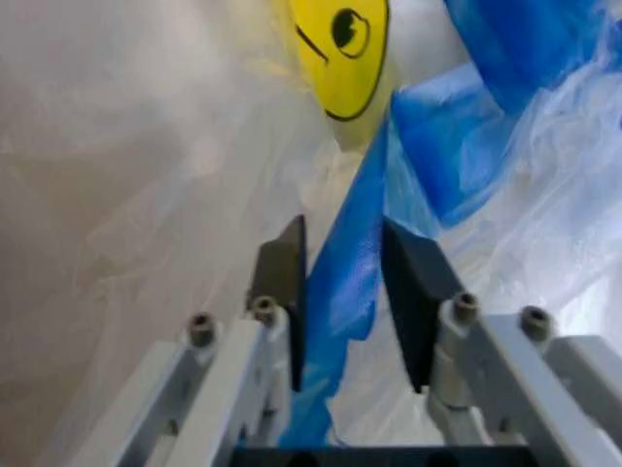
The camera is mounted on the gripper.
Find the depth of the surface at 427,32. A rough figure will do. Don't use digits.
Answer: twenty-two centimetres
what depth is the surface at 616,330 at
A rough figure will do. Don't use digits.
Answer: twenty-one centimetres
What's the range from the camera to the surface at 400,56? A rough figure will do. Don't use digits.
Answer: twenty-two centimetres
